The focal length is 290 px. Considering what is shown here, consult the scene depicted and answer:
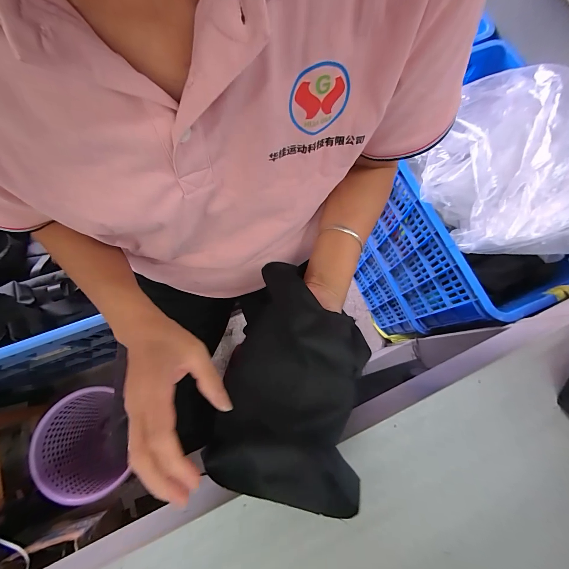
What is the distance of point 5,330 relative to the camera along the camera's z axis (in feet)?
2.187

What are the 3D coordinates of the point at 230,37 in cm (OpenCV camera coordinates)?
(-2.6, -11.9, 14.1)

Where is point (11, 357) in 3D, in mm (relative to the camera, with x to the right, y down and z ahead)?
(-626, 168, 654)

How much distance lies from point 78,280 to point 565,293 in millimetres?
788

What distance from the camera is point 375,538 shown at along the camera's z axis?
1.100ft

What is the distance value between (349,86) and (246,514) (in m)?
0.449

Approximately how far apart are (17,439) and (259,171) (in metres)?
1.300

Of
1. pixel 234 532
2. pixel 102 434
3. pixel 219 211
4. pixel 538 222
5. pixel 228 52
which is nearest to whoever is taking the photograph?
pixel 228 52

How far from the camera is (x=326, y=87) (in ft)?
0.649

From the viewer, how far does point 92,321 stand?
0.659m

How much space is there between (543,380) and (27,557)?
1022mm

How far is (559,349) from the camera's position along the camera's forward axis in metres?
0.389

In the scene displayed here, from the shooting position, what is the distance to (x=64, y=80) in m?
0.161

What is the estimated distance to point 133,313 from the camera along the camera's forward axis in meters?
0.292

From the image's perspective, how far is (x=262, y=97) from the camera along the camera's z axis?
0.620 feet

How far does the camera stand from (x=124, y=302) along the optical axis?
0.985ft

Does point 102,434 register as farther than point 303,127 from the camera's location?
Yes

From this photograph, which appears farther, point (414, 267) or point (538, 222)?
point (414, 267)

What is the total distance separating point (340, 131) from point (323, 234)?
151 millimetres

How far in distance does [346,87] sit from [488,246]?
47.3 centimetres

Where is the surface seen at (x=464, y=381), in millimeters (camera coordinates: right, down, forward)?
(241, 130, 384)

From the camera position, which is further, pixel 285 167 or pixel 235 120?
pixel 285 167

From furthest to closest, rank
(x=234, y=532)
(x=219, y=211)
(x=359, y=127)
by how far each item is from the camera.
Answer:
(x=234, y=532) → (x=219, y=211) → (x=359, y=127)
